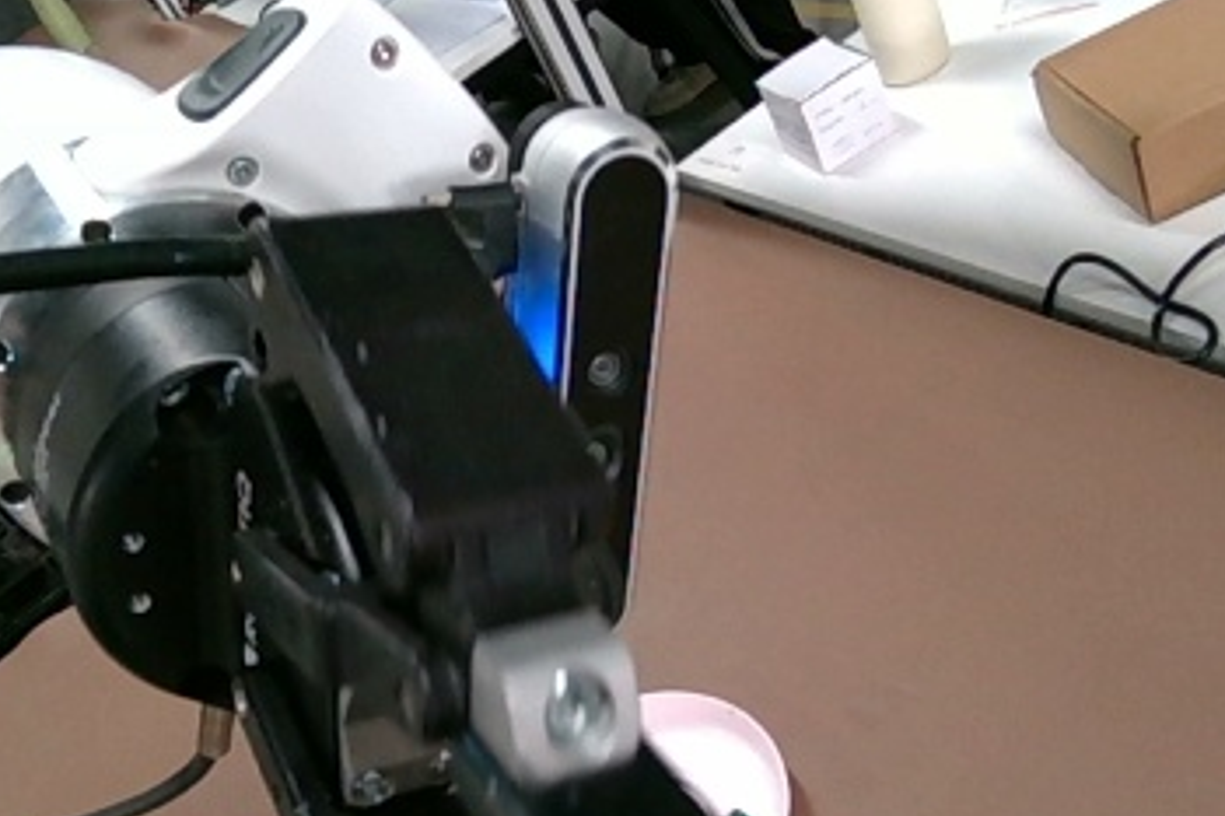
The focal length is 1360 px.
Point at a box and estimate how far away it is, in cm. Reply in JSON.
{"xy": [824, 99], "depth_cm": 112.8}
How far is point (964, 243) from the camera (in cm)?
98.4
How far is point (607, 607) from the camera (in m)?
0.166
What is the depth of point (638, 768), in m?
0.155
